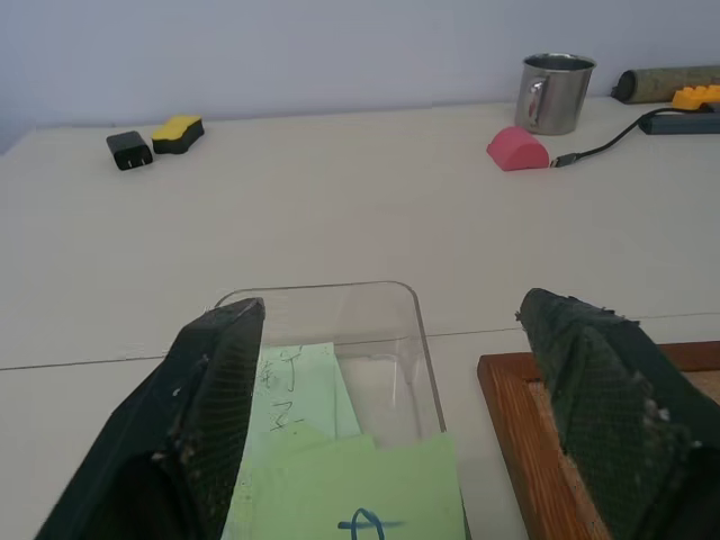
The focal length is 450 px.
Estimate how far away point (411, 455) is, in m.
0.201
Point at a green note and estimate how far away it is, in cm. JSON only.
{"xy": [358, 505], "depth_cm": 17.8}
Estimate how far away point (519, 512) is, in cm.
18.4
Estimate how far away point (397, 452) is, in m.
0.202
